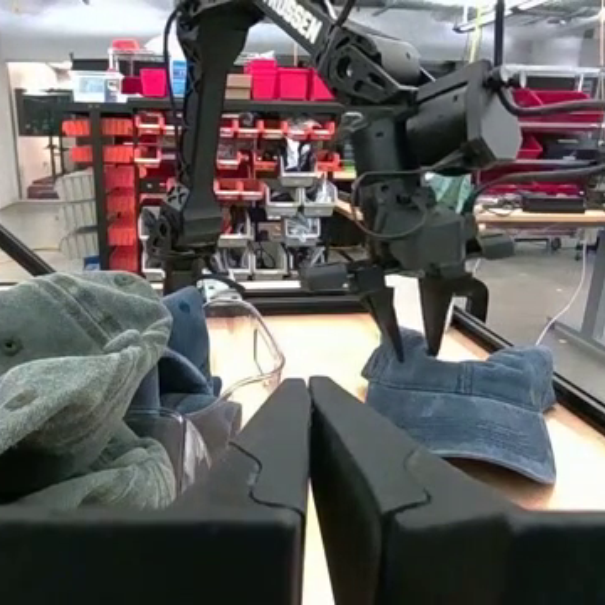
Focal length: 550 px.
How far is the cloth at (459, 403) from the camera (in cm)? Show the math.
Physical size: about 14.4 cm
Endpoints: (368, 391), (541, 415)
Apparent size = sqrt((541 - 368)^2 + (415 - 391)^2) = 175 px
Distance = focal length * physical size / apparent size = 550 * 14.4 / 175 = 45.3 cm
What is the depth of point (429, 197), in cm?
44.6
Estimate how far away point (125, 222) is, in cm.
268.3
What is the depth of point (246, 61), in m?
2.208
